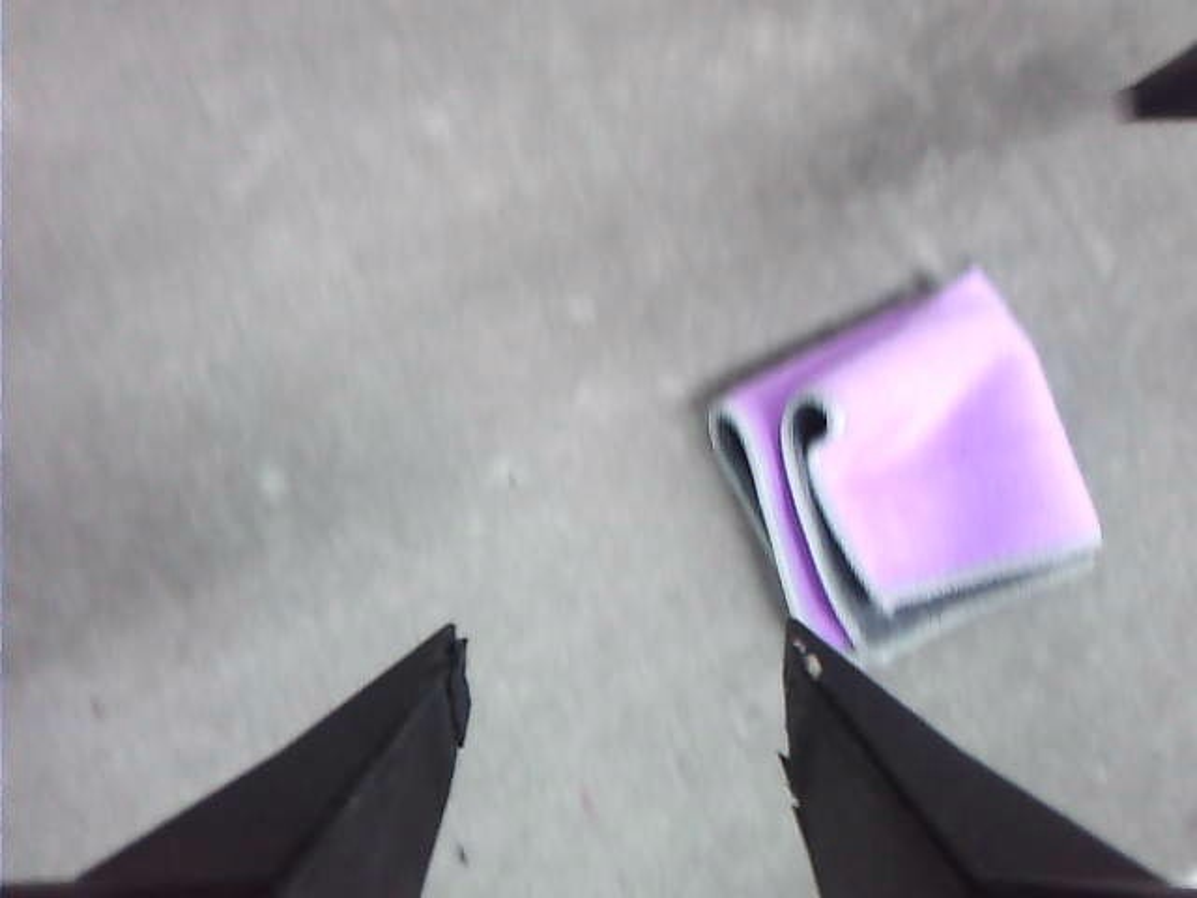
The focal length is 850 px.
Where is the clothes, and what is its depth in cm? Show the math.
Pixel: (919, 457)
Edges: (841, 331), (972, 609)
Span in the image = √((972 - 841)² + (609 - 331)²) = 307 px
Real span ≈ 12.2 cm
Depth = focal length × real span / span in the image = 850 × 12.2 / 307 = 33.8 cm
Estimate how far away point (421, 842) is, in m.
0.10
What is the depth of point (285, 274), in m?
0.31
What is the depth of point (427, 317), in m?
0.32
